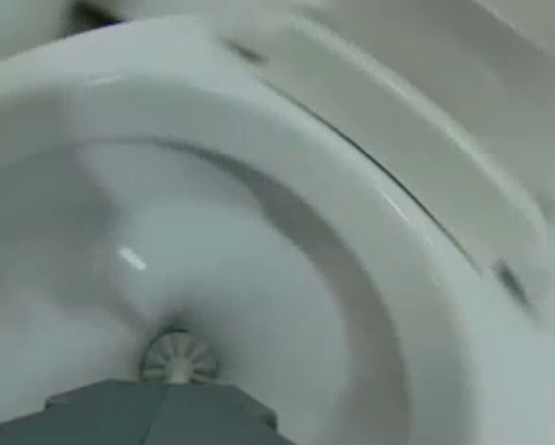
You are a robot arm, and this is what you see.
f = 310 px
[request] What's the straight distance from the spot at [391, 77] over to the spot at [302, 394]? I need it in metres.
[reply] 0.213
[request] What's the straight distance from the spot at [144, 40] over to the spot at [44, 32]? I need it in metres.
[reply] 0.744
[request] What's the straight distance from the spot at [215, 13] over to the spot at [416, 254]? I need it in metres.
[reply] 0.194
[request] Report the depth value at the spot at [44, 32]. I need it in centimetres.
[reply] 61.3
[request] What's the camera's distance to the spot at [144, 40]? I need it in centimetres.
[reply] 17.4
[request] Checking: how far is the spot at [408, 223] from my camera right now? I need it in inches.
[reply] 6.2
